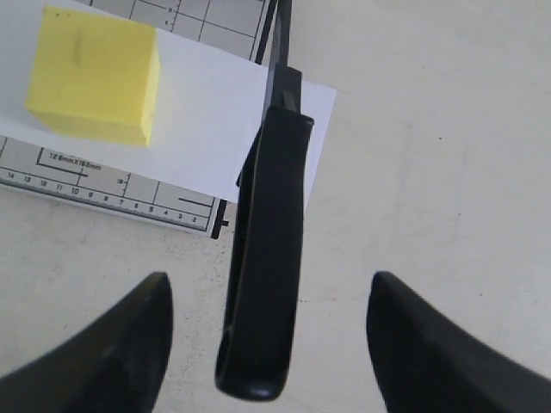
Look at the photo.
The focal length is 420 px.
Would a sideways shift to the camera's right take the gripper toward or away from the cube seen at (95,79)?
Away from.
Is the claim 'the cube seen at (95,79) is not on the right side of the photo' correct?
Yes.
